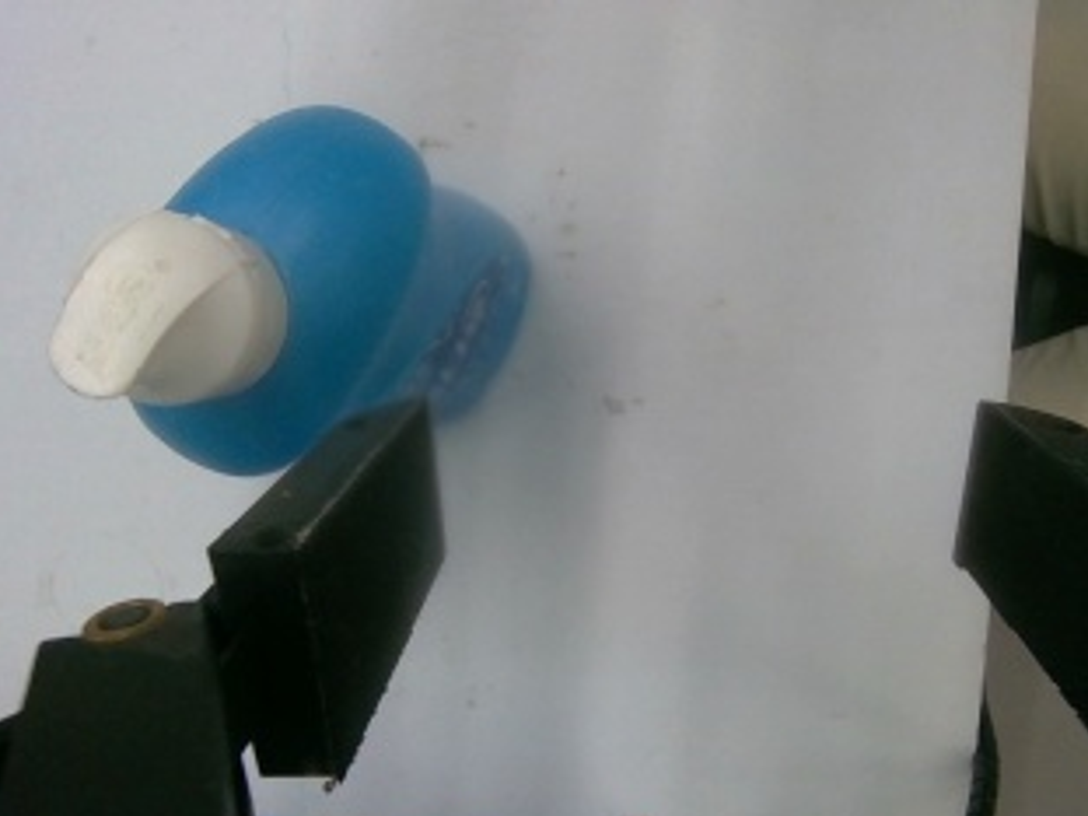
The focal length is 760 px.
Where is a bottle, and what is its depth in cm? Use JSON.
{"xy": [341, 278], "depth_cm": 14.8}
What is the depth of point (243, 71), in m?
0.305
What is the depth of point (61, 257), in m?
0.314
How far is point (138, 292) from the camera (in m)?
0.117
